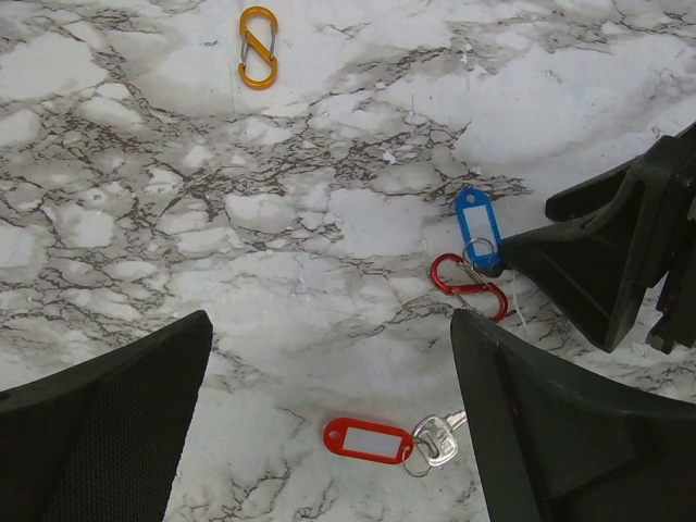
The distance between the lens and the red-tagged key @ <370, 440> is 23 centimetres.
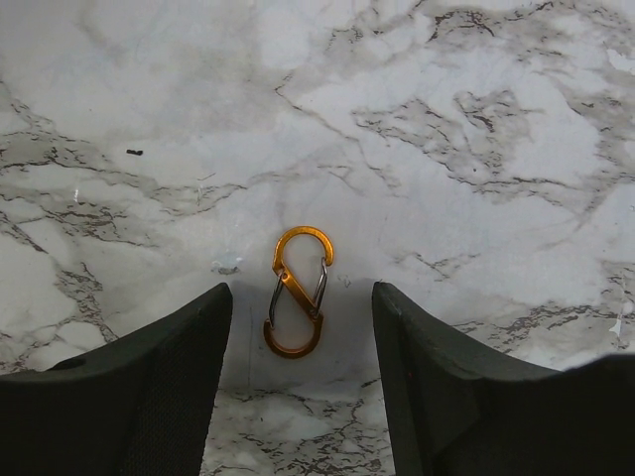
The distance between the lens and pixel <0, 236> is 15 centimetres.
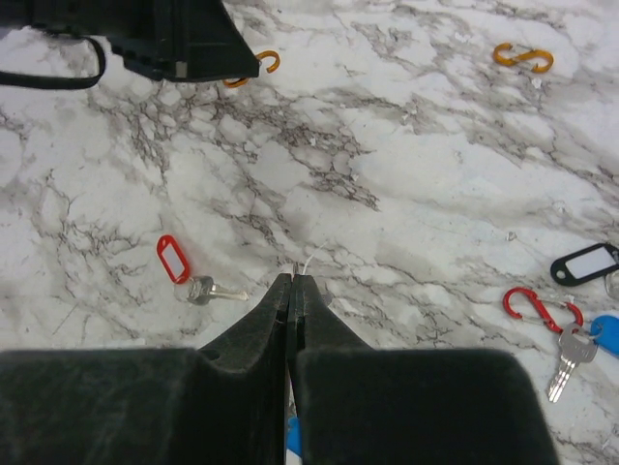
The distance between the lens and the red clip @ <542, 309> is 26 centimetres.
